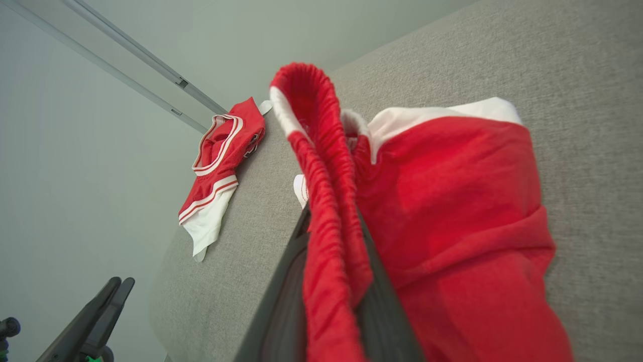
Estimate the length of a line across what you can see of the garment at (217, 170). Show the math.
Physical span ≈ 25.8 cm
Opposite edges: (189, 233), (250, 98)
Span in pixels = √((250 - 189)² + (233 - 98)²) = 148 px
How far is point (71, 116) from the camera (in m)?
0.637
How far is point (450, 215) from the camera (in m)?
0.116
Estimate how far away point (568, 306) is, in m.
0.098
